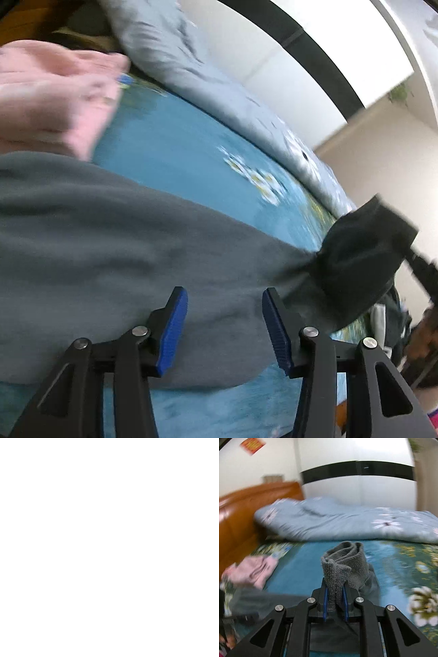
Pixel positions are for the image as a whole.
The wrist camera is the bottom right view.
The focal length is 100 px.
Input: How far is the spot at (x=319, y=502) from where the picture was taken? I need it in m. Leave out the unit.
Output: 1.169
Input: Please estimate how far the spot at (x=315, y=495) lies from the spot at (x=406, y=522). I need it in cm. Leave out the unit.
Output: 162.8
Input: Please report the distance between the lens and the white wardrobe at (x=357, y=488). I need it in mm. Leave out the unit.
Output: 1423
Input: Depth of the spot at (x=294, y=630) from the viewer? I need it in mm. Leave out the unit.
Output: 43
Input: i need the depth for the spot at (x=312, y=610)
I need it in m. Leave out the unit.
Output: 0.067
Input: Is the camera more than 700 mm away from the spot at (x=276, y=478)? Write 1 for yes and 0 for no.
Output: 1
